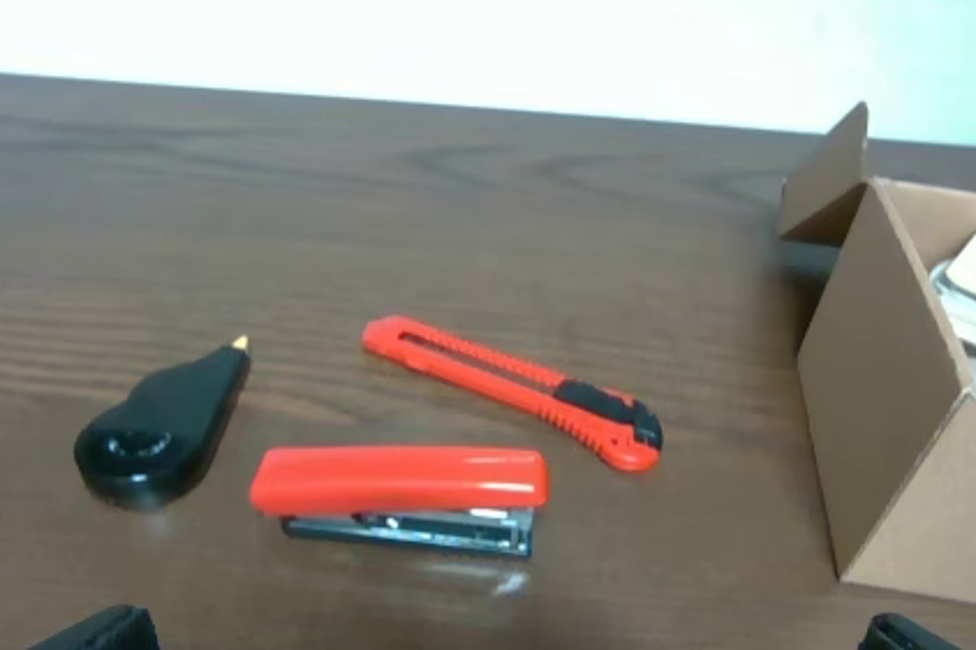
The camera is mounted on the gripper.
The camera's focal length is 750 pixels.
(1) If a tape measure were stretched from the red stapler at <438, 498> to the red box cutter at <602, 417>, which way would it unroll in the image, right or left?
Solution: right
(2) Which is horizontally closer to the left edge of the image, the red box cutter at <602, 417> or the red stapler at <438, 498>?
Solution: the red stapler
